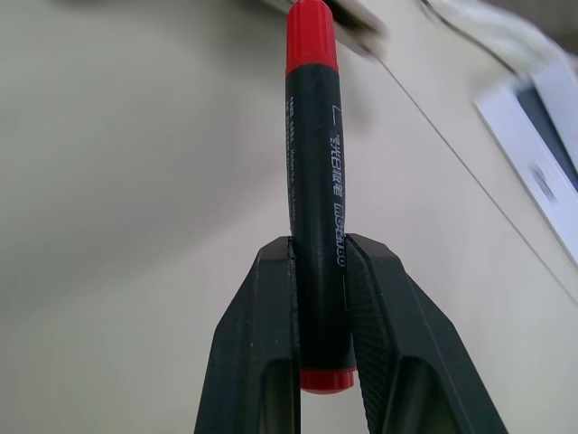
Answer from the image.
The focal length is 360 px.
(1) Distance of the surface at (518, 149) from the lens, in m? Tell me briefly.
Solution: That's 0.300 meters.
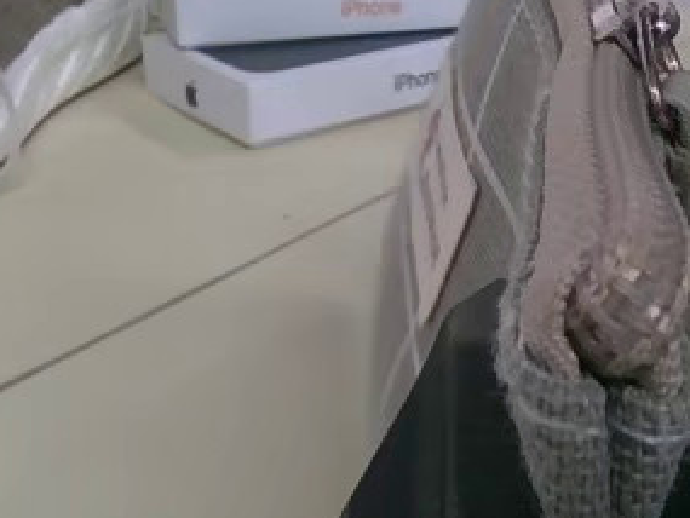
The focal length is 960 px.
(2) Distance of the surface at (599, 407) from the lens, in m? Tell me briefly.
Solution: That's 0.061 meters.
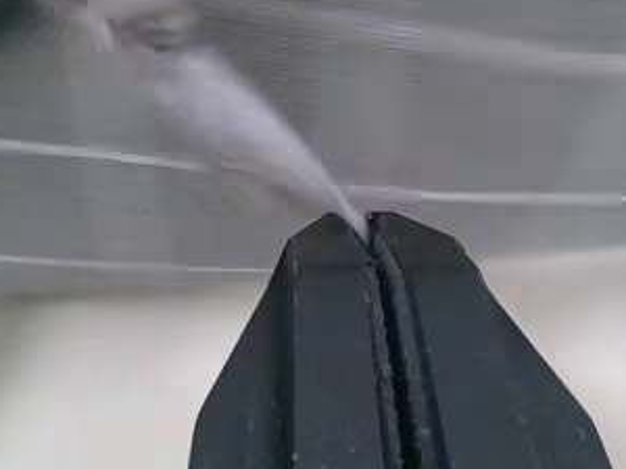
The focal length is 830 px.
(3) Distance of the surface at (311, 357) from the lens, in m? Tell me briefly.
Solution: That's 0.068 meters.
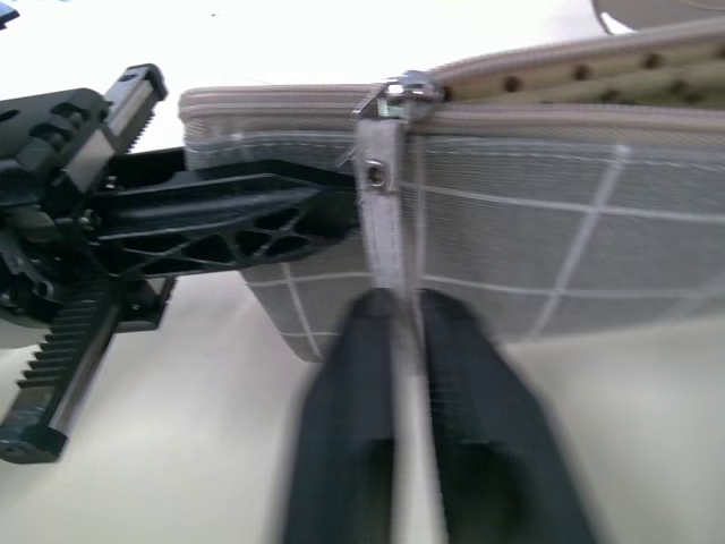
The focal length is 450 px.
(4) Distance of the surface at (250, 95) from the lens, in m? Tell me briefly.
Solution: That's 0.104 meters.
